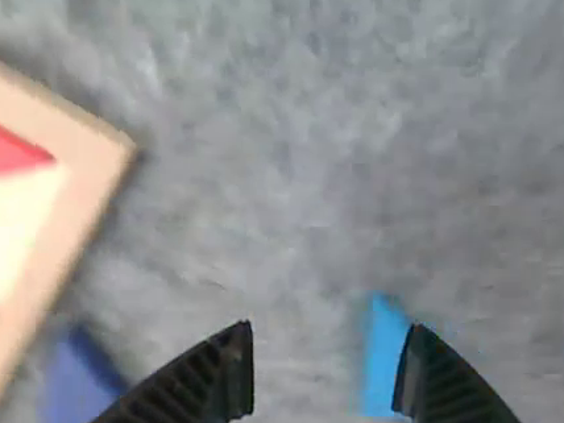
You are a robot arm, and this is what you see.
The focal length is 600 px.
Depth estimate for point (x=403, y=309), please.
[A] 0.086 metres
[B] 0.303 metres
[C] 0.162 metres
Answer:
C
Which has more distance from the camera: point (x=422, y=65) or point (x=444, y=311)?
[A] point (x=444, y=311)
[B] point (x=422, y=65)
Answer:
A
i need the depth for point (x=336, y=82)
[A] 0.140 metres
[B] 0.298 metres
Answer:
A
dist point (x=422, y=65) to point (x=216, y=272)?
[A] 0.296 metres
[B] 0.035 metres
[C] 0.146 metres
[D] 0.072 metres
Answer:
D
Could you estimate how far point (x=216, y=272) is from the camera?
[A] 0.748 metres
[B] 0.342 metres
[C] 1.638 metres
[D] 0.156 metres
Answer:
D
